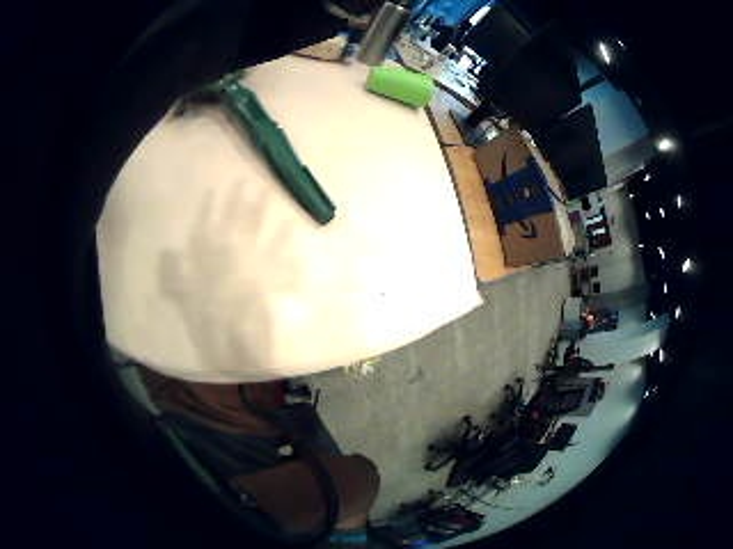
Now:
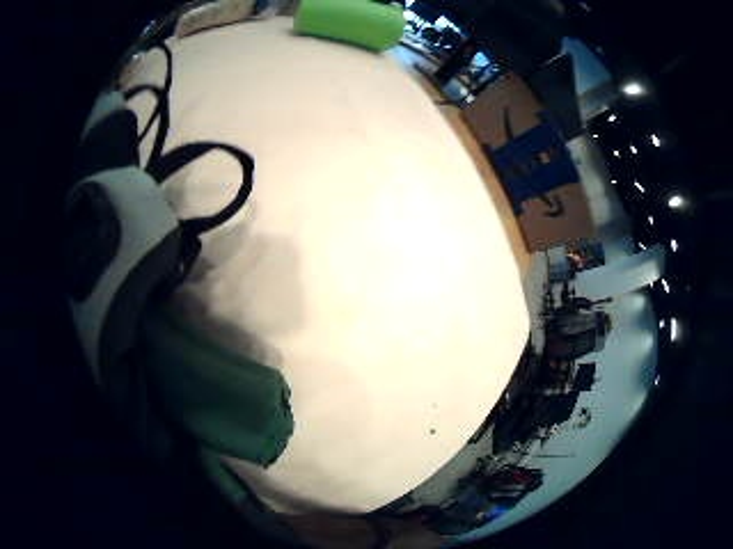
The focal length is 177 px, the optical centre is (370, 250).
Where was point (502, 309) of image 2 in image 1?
[442, 260]
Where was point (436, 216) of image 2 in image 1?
[407, 196]
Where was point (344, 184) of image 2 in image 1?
[372, 174]
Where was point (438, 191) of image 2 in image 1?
[413, 188]
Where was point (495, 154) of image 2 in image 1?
[492, 187]
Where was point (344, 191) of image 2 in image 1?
[372, 176]
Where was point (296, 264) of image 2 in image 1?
[352, 189]
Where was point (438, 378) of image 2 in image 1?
[387, 252]
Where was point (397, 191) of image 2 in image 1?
[391, 182]
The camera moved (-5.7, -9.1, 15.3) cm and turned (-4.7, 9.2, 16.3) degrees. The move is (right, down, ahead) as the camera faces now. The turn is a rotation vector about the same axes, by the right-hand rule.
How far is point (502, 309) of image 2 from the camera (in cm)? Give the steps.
In image 1: (442, 260)
Lens distortion: too large to triangulate
Estimated depth ≈ 13.8 cm
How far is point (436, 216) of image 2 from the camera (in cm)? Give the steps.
In image 1: (407, 196)
Lens distortion: small
Without the rotation = (407, 196) rotated by (4.7, -9.2, -16.3) degrees = (360, 176)
Parallax in x = 360 − 436 = -76 px
Pixels from centre = 360 − 370 = -10 px
Depth = (focal length × move right − pixels from centre × move ahead) ÷ parallax = (177 × (-5.7) − (-10) × 15.3) ÷ (-76) = (-1008.9 − (-153)) ÷ (-76) = -855.9 ÷ (-76) = 11.3 cm
